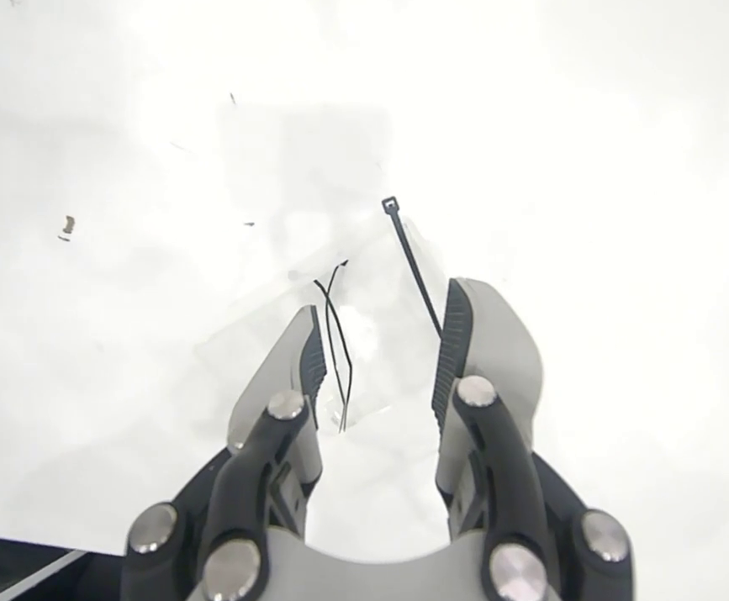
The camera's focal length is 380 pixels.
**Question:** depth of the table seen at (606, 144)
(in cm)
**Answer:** around 15.0 centimeters

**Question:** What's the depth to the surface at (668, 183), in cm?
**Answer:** around 15.5 centimeters

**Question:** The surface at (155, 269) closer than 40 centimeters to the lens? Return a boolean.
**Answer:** true

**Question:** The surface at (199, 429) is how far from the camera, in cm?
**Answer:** around 20.4 centimeters

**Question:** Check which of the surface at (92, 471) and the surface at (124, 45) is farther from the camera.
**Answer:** the surface at (92, 471)

